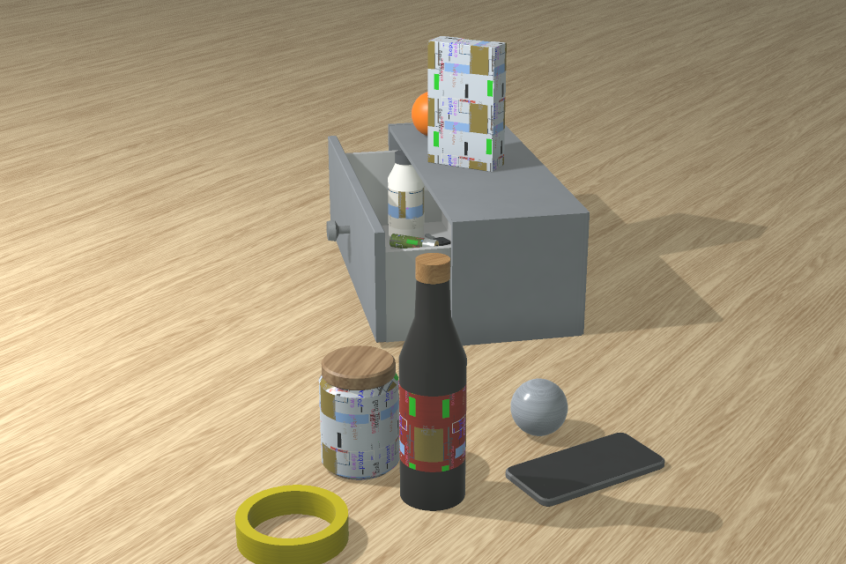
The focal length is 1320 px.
Find the distance between the box at (466,102) and the camera.

1.61 m

What's the 3D distance point (161,70) to the box at (466,102)?

1.37 m

Where along the depth axis is the bottle at (405,198), counting from the camera?

1.78 m

